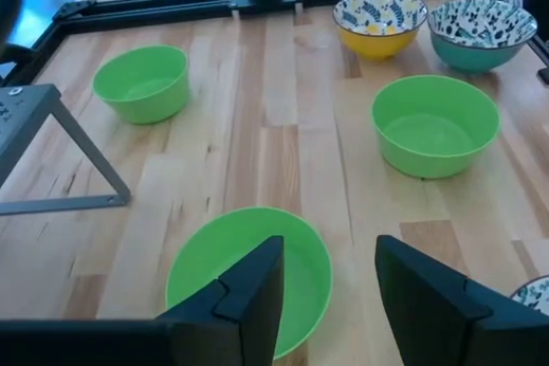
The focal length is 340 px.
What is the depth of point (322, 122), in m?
0.403
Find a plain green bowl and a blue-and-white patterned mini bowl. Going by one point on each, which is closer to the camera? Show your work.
Plain green bowl: pixel (436, 114), depth ≈ 38.3 cm
Blue-and-white patterned mini bowl: pixel (372, 17), depth ≈ 49.2 cm
Depths: 38.3 < 49.2
Closer: plain green bowl
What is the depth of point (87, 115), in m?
0.450
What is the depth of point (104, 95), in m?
0.424
